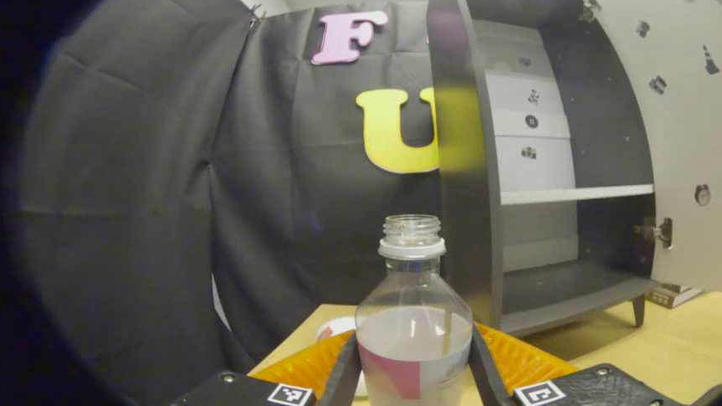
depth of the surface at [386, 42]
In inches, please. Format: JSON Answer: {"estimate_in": 32.2}
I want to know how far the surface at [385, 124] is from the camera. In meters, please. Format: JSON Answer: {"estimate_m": 0.772}
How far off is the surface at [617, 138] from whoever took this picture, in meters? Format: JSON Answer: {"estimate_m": 0.351}
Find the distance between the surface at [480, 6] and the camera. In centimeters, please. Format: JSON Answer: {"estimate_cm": 49.8}
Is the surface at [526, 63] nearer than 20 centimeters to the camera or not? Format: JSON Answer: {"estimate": false}
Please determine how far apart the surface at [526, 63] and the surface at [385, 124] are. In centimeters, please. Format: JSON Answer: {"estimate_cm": 48.4}
